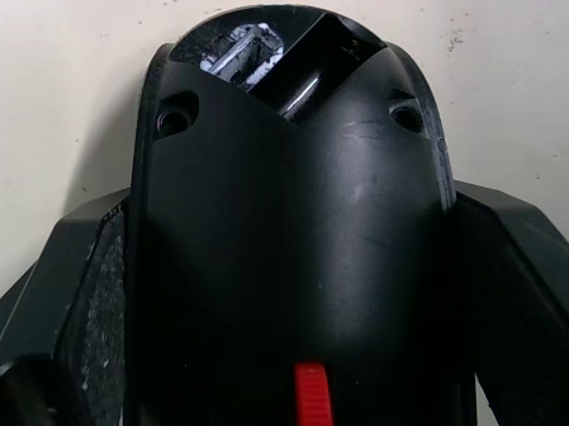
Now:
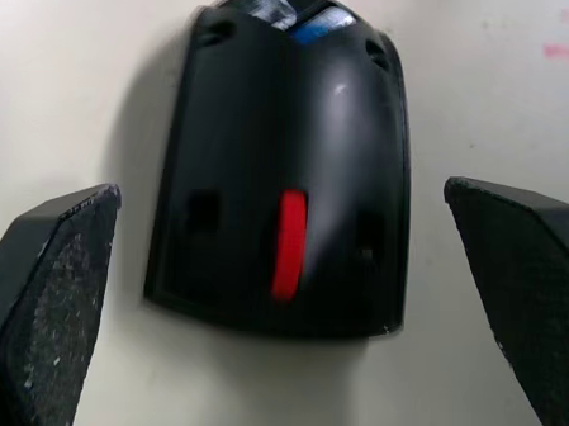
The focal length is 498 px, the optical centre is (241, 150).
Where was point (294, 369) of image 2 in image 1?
out of view
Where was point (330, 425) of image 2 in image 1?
out of view
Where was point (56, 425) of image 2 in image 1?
on the gripper
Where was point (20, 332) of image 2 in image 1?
on the gripper
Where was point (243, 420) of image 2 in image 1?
out of view
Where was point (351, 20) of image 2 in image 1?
moved
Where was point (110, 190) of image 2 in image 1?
on the gripper
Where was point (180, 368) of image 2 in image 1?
out of view
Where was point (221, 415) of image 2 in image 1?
out of view
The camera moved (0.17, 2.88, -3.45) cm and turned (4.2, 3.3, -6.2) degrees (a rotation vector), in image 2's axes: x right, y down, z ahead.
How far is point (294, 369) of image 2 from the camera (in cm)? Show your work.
Same point in image 1: out of view, so can't triangulate
Depth ~ 11.7 cm
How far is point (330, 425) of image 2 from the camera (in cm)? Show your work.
Same point in image 1: out of view, so can't triangulate
Depth ~ 11.1 cm
